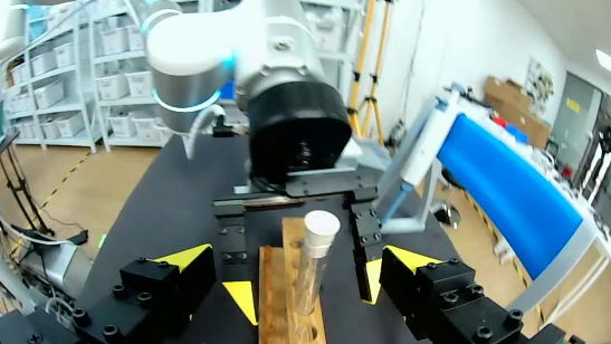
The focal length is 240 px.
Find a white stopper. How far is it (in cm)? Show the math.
Location: (321, 222)
Opposite edges: (305, 233), (336, 234)
Size in pixels = sqrt((336 - 305)^2 + (234 - 233)^2) = 31 px
Physical size: about 1.9 cm
Distance from the camera = focal length * physical size / size in pixels = 240 * 1.9 / 31 = 14.7 cm
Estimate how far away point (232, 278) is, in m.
0.148
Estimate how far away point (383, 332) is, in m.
0.255
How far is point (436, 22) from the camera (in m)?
1.955
